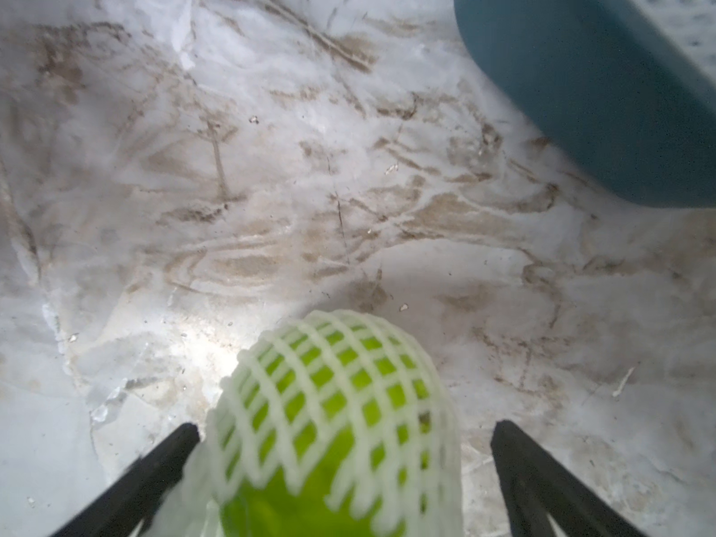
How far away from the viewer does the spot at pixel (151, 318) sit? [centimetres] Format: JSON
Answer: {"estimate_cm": 13.6}
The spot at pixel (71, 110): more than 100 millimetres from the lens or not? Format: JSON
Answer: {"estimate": true}
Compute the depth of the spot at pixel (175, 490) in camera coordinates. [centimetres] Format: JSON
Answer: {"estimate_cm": 7.9}
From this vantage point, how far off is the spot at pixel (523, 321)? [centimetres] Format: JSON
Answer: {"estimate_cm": 14.3}
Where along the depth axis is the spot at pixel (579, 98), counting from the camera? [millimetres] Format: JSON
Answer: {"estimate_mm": 103}
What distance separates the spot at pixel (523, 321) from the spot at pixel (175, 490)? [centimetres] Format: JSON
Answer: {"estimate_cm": 14.5}
